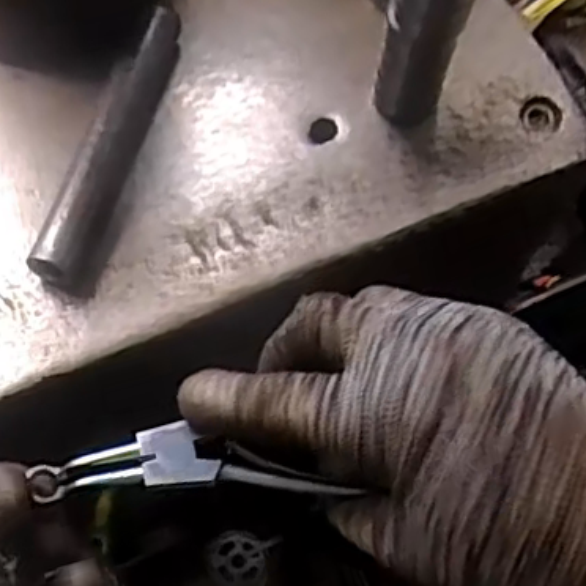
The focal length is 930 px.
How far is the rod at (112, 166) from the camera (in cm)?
40.8
